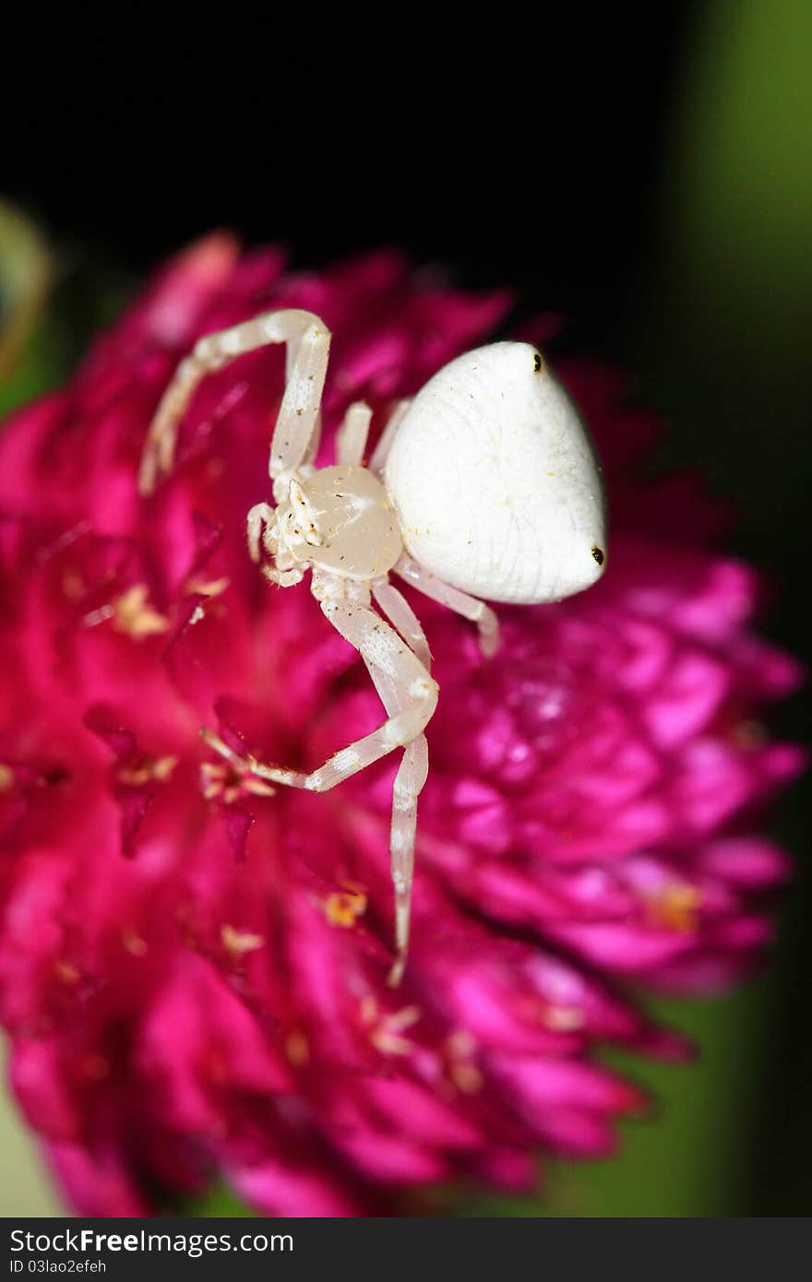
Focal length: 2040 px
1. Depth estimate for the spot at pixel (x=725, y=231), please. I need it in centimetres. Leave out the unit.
7.3
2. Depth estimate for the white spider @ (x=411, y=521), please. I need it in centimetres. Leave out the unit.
5.3
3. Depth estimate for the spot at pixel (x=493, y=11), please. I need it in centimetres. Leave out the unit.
7.4
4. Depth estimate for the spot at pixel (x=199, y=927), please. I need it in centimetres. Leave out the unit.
5.2
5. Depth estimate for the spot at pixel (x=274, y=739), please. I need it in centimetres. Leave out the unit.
5.3
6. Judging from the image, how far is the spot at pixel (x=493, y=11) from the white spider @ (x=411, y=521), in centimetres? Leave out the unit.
2.9
